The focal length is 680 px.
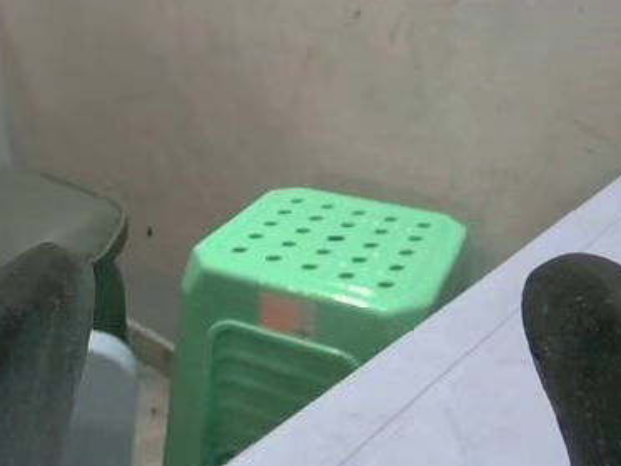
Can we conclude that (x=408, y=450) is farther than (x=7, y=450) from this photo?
Yes

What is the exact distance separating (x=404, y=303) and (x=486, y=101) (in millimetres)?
329

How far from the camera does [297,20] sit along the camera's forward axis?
0.964 meters

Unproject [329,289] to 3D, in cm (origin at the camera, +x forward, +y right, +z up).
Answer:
(67.5, 1.7, -5.6)

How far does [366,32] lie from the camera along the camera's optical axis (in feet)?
2.996

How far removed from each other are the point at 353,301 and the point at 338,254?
0.093m

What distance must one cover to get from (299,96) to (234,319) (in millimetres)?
417

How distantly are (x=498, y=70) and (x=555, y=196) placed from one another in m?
0.167

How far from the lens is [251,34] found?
102.3cm

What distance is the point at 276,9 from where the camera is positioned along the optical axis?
3.222 feet

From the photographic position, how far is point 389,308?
649 millimetres

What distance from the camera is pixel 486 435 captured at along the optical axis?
0.815 feet

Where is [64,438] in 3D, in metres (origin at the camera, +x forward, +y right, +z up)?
(0.086, -0.033, -0.027)

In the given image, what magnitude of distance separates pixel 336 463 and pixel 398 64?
0.743 metres

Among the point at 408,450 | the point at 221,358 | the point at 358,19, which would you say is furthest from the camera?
the point at 358,19

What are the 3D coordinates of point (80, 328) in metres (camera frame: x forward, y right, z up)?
(0.092, -0.032, -0.013)

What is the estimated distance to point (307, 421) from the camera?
24.7cm

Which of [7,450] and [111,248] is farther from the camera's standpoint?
[111,248]

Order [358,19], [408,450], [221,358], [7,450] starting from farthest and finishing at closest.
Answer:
[358,19]
[221,358]
[408,450]
[7,450]

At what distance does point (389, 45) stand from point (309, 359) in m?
0.442

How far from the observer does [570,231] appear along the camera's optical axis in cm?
45.4

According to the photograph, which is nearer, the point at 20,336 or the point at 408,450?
the point at 20,336

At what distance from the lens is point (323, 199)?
0.862m
